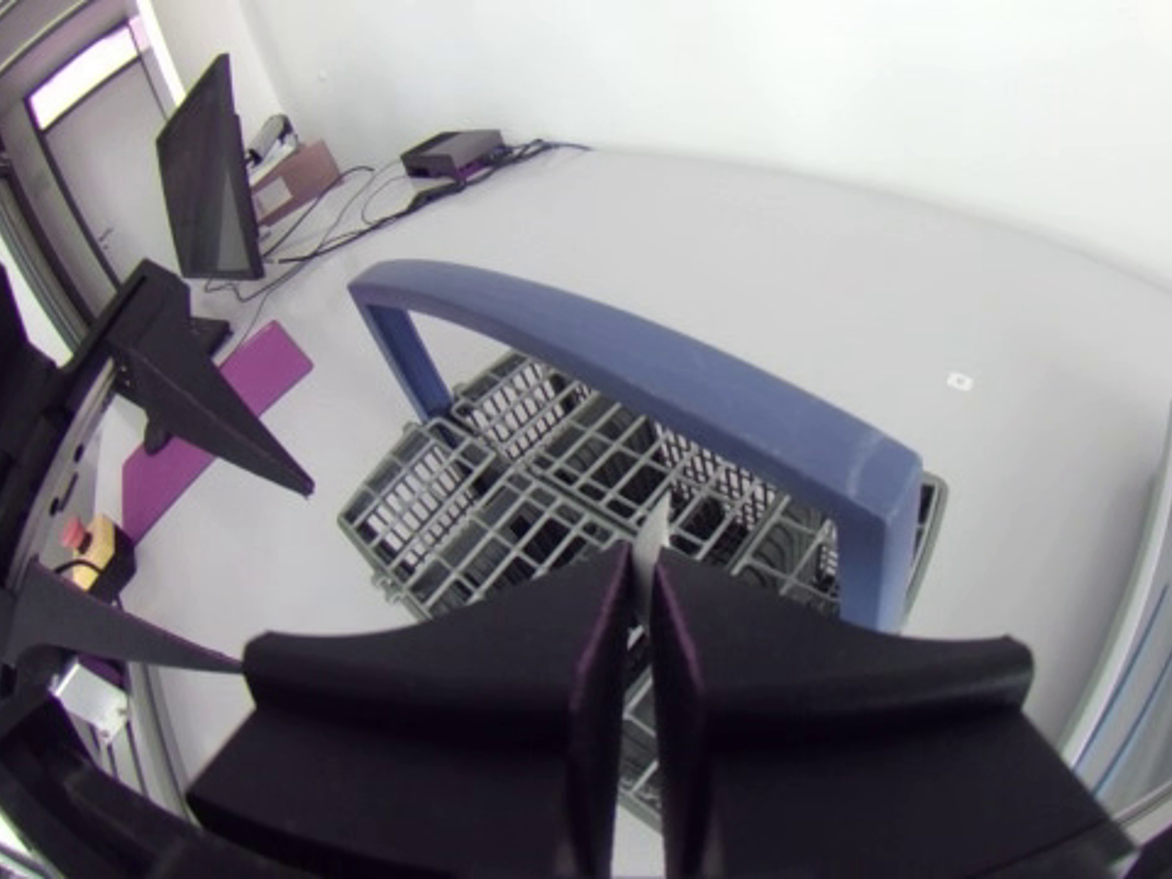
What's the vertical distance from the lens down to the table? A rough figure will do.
283 millimeters
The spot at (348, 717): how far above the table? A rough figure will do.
246 millimeters
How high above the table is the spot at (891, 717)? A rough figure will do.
235 millimeters
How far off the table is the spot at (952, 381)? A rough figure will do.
0 millimeters
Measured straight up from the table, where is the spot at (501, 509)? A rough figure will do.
119 millimeters
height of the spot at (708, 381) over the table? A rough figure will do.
215 millimeters
